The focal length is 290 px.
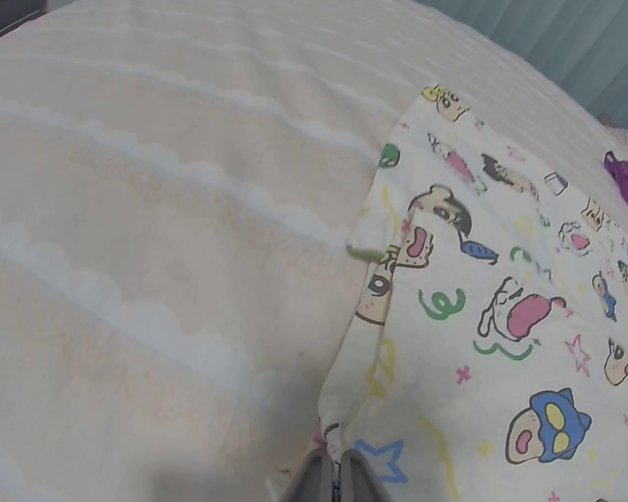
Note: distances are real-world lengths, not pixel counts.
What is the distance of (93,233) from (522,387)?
195mm

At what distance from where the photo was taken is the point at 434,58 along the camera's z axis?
383 millimetres

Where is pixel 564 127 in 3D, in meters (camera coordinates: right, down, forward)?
(0.497, -0.278, 0.450)

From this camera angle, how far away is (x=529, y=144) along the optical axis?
0.297 m

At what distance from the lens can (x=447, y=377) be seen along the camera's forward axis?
0.300ft

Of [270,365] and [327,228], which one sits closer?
[270,365]

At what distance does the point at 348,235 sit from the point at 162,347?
95 millimetres

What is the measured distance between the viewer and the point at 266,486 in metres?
0.072

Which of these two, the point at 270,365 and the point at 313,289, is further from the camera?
the point at 313,289

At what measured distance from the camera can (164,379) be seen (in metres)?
0.085

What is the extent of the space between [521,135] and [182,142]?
1.233ft

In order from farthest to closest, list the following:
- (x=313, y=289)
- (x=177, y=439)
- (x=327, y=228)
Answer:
(x=327, y=228) > (x=313, y=289) > (x=177, y=439)

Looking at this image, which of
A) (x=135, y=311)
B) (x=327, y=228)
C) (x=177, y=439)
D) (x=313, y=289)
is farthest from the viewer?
(x=327, y=228)

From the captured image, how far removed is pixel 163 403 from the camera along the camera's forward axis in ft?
0.265

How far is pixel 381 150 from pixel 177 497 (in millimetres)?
210

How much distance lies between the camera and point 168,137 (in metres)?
0.155

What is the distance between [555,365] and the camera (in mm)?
102

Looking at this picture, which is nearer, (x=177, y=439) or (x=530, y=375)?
(x=177, y=439)

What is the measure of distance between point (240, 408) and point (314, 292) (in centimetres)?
5.4

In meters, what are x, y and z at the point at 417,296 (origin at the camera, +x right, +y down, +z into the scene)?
(0.040, 0.017, 0.107)

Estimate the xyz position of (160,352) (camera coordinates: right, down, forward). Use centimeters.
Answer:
(-5.4, 3.4, 9.0)

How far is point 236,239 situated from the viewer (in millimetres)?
124

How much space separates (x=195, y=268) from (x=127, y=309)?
0.030m
